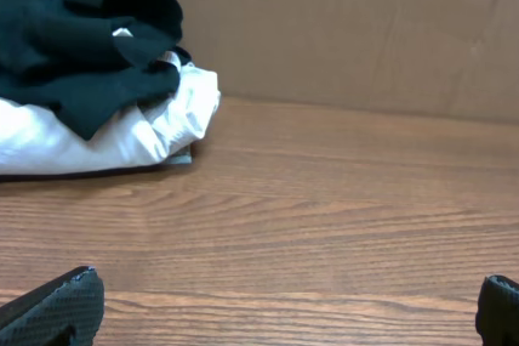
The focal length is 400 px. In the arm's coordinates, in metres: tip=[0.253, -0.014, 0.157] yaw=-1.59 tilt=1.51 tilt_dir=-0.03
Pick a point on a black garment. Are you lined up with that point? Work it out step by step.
Black garment: pixel (23, 47)
Going straight down, the gripper lands: below the picture
Error right in the picture: about -0.227 m
Error up in the picture: about 0.268 m
Picture right, in the arm's axes = (cos(yaw), sin(yaw)) = (cos(-1.59), sin(-1.59)) = (-0.019, -1.000)
Picture up, in the arm's axes = (-sin(yaw), cos(yaw)) = (1.000, -0.019)
Move = error right * picture right + error up * picture up = -0.227 * (-0.019, -1.000) + 0.268 * (1.000, -0.019) = (0.272, 0.222) m
Goal = tip + move = (0.253, -0.014) + (0.272, 0.222) = (0.525, 0.208) m
Length of the move = sqrt(0.272^2 + 0.222^2) = 0.351 m
Lined up (within 0.02 m)? 0.351 >= 0.02, so no
